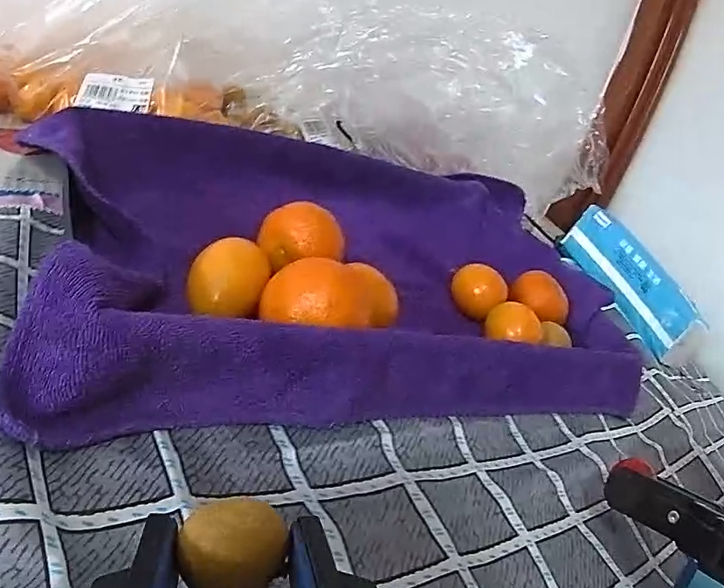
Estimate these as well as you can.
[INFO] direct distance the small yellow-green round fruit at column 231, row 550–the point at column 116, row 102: 34.1 cm.
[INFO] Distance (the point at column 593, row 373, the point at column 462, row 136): 25.4 cm.
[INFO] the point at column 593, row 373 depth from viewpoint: 28.0 cm.
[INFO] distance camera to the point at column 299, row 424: 18.3 cm.
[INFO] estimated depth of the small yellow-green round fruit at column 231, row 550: 9.7 cm.
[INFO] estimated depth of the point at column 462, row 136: 45.8 cm.
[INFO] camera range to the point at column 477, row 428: 23.4 cm.
